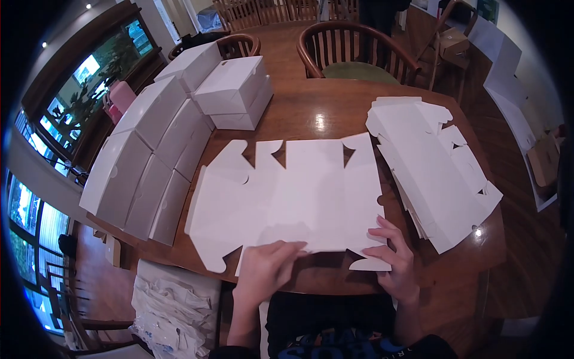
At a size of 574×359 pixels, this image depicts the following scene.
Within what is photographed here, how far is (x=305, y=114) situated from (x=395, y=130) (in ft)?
0.759

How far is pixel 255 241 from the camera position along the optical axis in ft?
1.085

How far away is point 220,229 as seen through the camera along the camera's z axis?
1.129 feet

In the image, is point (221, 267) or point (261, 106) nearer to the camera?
point (221, 267)

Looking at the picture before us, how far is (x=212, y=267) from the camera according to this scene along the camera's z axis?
29.2cm

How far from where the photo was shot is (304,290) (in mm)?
278

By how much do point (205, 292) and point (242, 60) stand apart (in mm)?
746

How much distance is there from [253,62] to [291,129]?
0.653 feet

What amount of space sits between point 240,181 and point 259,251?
0.194 metres

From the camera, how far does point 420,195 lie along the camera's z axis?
0.297 m

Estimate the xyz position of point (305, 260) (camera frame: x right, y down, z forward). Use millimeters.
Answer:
(29, 140, 325)

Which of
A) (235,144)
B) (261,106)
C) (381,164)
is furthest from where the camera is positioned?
(261,106)

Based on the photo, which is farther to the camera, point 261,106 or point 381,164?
point 261,106

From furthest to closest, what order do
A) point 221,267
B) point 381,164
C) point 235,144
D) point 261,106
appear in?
point 261,106, point 235,144, point 381,164, point 221,267

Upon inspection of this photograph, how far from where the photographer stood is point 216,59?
16.18 inches

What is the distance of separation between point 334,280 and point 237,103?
400 mm

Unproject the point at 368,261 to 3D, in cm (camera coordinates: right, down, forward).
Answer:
(11.0, 10.7, 22.8)

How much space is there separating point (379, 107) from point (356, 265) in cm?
38.0

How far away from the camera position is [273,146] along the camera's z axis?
0.401 metres

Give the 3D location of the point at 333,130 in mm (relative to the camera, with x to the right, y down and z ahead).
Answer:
(103, -128, 414)

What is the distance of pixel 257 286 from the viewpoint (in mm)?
229

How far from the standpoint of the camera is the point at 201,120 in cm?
42.3
